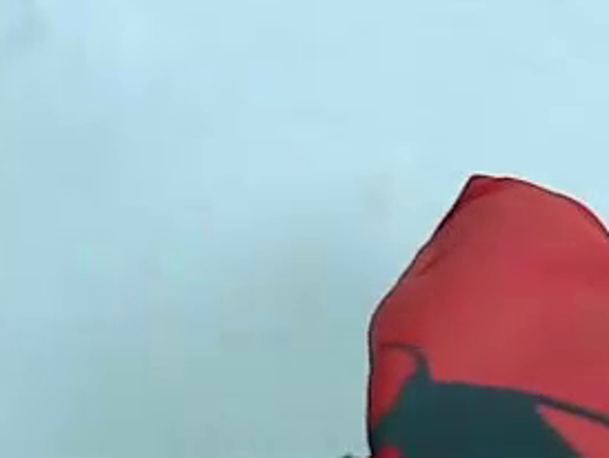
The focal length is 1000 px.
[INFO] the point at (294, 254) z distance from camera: 438 millimeters
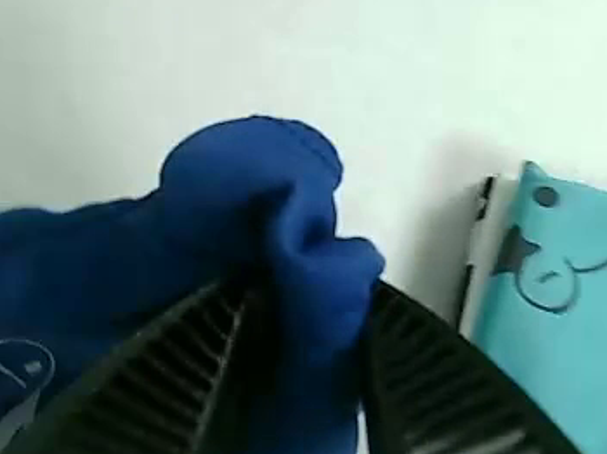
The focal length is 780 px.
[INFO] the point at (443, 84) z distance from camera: 377 millimeters
